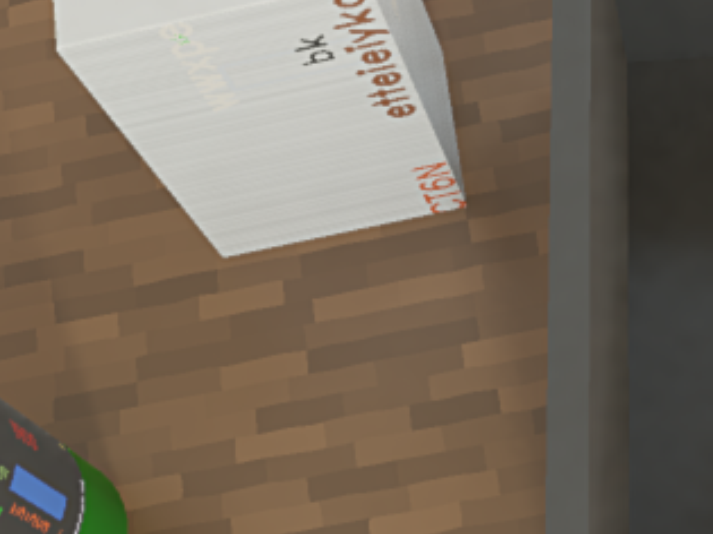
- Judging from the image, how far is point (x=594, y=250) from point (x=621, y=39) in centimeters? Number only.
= 14.4
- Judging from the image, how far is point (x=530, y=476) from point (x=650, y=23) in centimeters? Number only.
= 16.7
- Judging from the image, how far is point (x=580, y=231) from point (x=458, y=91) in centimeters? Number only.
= 17.6
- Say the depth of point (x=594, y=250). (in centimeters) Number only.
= 50.8
